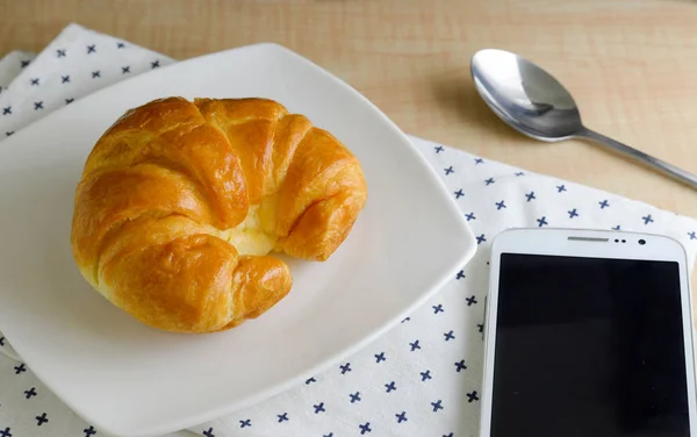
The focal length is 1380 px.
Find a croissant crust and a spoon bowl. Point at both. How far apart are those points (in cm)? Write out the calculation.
Croissant crust: pixel (210, 209), depth ≈ 51.2 cm
Spoon bowl: pixel (525, 95), depth ≈ 61.6 cm
Gap across the image ≈ 14.0 cm
Depth gap = 61.6 − 51.2 = 10.4 cm
Total distance = √(gap across the image² + depth gap²) = √(14.0² + 10.4²) = 17.4 cm
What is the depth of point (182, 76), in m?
0.60
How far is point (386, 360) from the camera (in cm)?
53.7
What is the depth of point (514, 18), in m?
0.66
